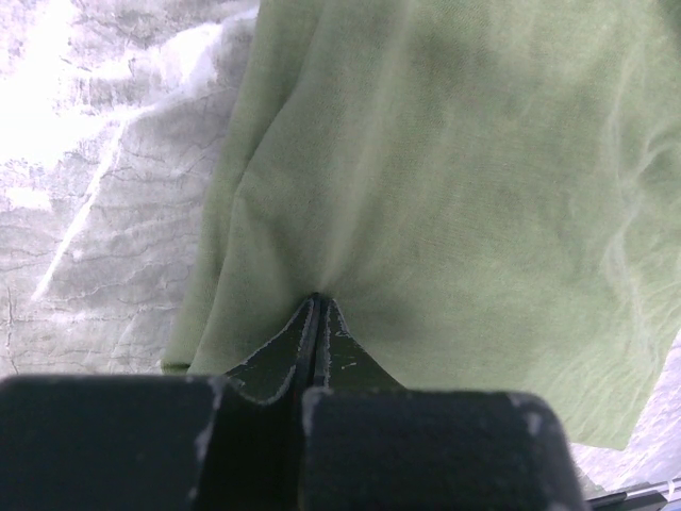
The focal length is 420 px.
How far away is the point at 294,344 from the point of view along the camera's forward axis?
0.099 meters

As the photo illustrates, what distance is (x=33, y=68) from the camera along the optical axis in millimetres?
93

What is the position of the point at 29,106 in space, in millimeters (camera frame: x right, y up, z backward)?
(-73, 35, -96)

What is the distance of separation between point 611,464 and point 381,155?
0.391 metres

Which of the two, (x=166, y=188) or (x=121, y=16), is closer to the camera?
(x=121, y=16)

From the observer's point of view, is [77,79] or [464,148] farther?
[464,148]

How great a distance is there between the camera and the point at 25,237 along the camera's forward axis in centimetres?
11.0

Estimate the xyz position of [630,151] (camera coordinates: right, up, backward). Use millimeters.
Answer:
(116, 42, -164)

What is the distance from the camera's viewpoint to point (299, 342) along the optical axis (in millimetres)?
101

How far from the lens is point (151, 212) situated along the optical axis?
0.388ft

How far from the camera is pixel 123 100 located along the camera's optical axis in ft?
0.337

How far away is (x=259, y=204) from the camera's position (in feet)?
0.402

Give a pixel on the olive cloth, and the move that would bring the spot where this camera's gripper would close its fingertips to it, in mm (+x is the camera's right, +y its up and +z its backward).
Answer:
(426, 160), offset (35, 50, 11)

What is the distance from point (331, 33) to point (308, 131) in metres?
0.026

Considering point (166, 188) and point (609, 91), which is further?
point (609, 91)

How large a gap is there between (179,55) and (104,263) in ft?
0.203

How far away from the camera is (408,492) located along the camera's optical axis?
0.095 feet

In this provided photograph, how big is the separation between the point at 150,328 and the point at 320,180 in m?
0.074
